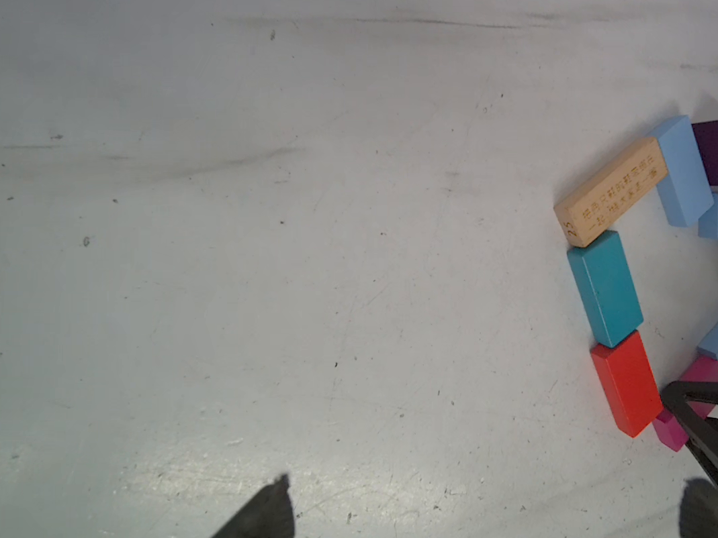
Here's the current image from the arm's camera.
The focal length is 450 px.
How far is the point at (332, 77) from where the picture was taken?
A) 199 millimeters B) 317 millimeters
A)
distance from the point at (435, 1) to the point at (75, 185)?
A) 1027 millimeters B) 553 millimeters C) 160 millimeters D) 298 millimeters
C)
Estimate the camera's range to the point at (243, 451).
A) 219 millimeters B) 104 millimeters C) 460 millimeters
A)
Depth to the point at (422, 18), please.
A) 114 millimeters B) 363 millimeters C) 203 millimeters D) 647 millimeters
C)
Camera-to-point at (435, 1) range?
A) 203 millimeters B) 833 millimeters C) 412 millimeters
A)
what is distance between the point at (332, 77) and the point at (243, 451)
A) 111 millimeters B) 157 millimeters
B)
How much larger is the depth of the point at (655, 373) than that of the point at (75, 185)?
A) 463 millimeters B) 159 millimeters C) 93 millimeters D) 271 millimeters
C)
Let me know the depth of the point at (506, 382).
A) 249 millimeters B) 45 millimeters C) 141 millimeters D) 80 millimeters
A)
